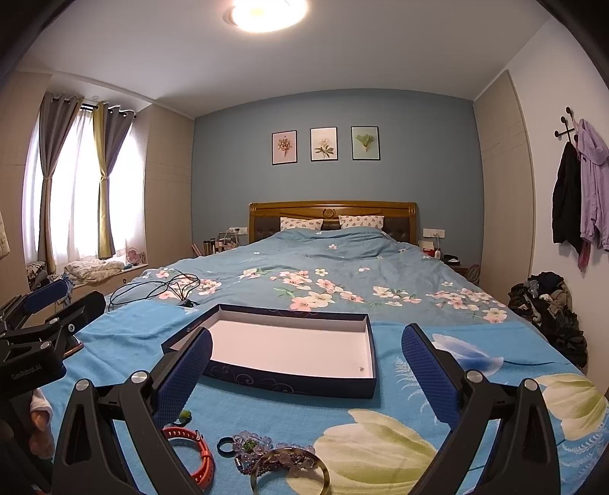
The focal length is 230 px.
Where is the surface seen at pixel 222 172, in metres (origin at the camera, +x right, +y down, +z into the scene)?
(-1.034, -1.129, 2.615)

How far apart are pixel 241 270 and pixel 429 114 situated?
8.221 feet

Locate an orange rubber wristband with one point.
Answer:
(194, 453)

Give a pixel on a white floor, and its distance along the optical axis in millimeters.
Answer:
(285,346), 356 millimeters

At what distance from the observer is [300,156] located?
7.762 feet

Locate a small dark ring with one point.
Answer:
(225, 444)

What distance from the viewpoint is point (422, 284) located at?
95.8 cm

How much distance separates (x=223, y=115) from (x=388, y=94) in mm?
2057

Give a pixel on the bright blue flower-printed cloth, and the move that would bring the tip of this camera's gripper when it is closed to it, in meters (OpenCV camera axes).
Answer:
(381, 427), offset (0.075, 0.128, 0.056)

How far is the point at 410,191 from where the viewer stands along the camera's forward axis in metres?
2.166

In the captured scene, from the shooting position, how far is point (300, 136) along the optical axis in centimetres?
231.8

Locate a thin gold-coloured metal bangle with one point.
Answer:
[290, 472]

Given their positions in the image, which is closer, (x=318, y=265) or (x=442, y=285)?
(x=442, y=285)

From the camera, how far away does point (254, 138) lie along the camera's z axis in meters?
2.436

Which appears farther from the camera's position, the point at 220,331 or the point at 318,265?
the point at 318,265

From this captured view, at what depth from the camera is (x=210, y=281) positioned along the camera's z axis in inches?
42.20

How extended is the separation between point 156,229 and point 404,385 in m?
2.755

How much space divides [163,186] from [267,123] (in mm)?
1424

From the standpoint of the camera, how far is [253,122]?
94.45 inches

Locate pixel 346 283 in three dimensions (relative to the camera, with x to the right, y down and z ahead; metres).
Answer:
(0.172, 0.082, 0.981)

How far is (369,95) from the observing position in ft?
6.688

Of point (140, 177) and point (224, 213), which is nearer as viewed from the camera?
point (140, 177)
